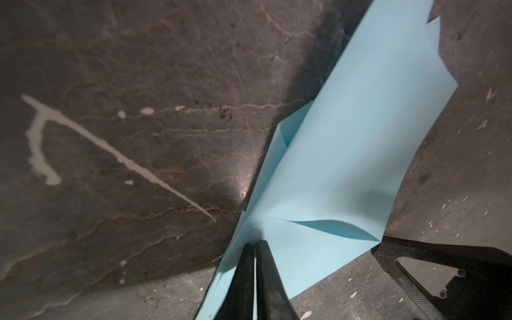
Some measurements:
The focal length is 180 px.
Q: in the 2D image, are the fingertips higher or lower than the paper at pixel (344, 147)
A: lower
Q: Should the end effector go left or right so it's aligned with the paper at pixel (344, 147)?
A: right
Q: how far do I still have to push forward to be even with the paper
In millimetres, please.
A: 21 millimetres
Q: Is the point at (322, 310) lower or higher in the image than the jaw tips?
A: lower
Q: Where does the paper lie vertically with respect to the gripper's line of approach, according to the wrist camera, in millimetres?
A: up by 48 millimetres
